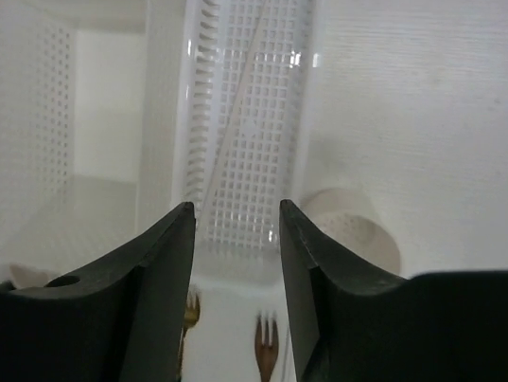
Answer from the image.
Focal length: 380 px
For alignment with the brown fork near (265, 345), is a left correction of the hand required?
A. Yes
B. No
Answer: B
